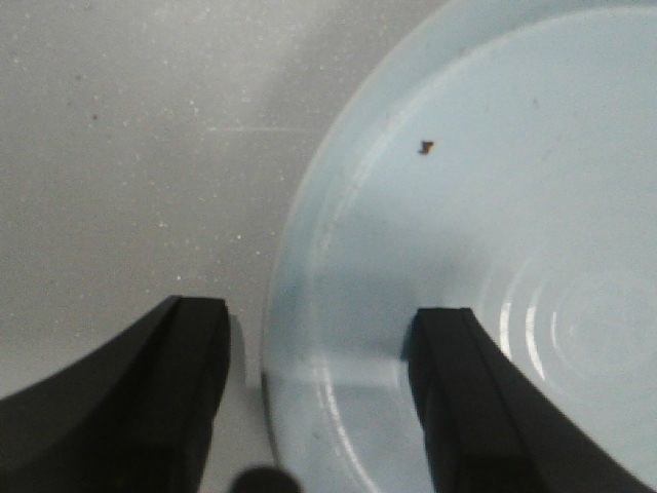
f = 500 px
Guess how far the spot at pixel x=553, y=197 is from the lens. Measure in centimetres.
approx. 12.6 centimetres
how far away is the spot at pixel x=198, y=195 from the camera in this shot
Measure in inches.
approx. 4.9 inches
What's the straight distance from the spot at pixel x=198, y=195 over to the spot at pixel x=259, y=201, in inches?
approx. 0.6 inches
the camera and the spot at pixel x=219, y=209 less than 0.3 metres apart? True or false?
true
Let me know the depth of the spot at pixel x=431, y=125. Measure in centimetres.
approx. 12.2 centimetres
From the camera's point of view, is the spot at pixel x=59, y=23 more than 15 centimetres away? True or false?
false
